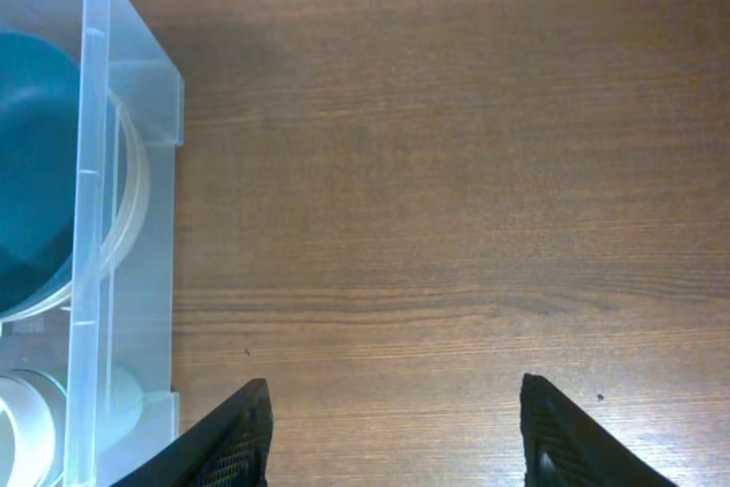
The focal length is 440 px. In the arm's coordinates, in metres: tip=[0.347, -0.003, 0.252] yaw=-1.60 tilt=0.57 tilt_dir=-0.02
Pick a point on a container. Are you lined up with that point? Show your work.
Container: at (84, 338)
Spot straight below the gripper: (389, 333)
Error right in the picture ~ -0.156 m
Error up in the picture ~ 0.003 m
Picture right, in the arm's axes = (cos(yaw), sin(yaw)) = (cos(-1.60), sin(-1.60)) = (-0.029, -1.000)
Picture up, in the arm's axes = (-sin(yaw), cos(yaw)) = (1.000, -0.029)
Move = error right * picture right + error up * picture up = -0.156 * (-0.029, -1.000) + 0.003 * (1.000, -0.029) = (0.008, 0.156) m
Goal = tip + move = (0.347, -0.003) + (0.008, 0.156) = (0.355, 0.153) m
Distance to move = sqrt(0.008**2 + 0.156**2) = 0.156 m
Lined up (within 0.02 m)? 0.156 >= 0.02, so no
